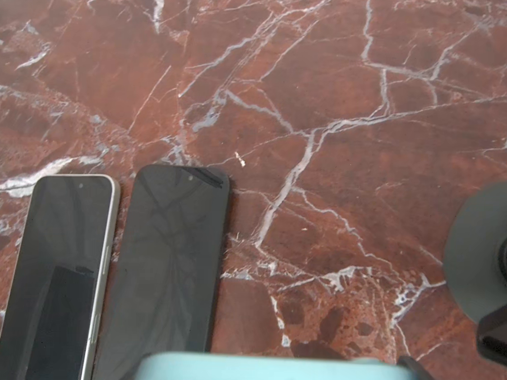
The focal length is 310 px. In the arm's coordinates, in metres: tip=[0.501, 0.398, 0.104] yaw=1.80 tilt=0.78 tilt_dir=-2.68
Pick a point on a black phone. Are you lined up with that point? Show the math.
Black phone: pixel (169, 279)
Where the gripper would land if lowered vertically: (268, 369)
Error right in the image ≈ -0.082 m
Error up in the image ≈ 0.030 m
Image right, in the arm's axes = (cos(yaw), sin(yaw)) = (cos(1.80), sin(1.80)) = (-0.227, 0.974)
Image up, in the arm's axes = (-sin(yaw), cos(yaw)) = (-0.974, -0.227)
Move = error right · image right + error up · image up = -0.082 · (-0.227, 0.974) + 0.030 · (-0.974, -0.227) = (-0.011, -0.087) m
Goal = tip + move = (0.501, 0.398) + (-0.011, -0.087) = (0.490, 0.311) m
Distance to move = √((-0.011)² + (-0.087)²) = 0.088 m
Lined up (within 0.02 m)? 0.088 ≥ 0.02, so no
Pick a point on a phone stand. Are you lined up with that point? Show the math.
Phone stand: pixel (479, 260)
Where the gripper would land if lowered vertically: (268, 369)
Error right in the image ≈ 0.099 m
Error up in the image ≈ 0.036 m
Image right, in the arm's axes = (cos(yaw), sin(yaw)) = (cos(1.80), sin(1.80)) = (-0.227, 0.974)
Image up, in the arm's axes = (-sin(yaw), cos(yaw)) = (-0.974, -0.227)
Move = error right · image right + error up · image up = 0.099 · (-0.227, 0.974) + 0.036 · (-0.974, -0.227) = (-0.058, 0.088) m
Goal = tip + move = (0.501, 0.398) + (-0.058, 0.088) = (0.443, 0.486) m
Distance to move = √((-0.058)² + 0.088²) = 0.105 m
Lined up (within 0.02 m)? 0.105 ≥ 0.02, so no
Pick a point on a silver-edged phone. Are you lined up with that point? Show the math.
Silver-edged phone: pixel (56, 288)
Where the gripper would land if lowered vertically: (268, 369)
Error right in the image ≈ -0.166 m
Error up in the image ≈ 0.024 m
Image right, in the arm's axes = (cos(yaw), sin(yaw)) = (cos(1.80), sin(1.80)) = (-0.227, 0.974)
Image up, in the arm's axes = (-sin(yaw), cos(yaw)) = (-0.974, -0.227)
Move = error right · image right + error up · image up = -0.166 · (-0.227, 0.974) + 0.024 · (-0.974, -0.227) = (0.014, -0.167) m
Goal = tip + move = (0.501, 0.398) + (0.014, -0.167) = (0.515, 0.231) m
Distance to move = √(0.014² + (-0.167)²) = 0.168 m
Lined up (within 0.02 m)? 0.168 ≥ 0.02, so no
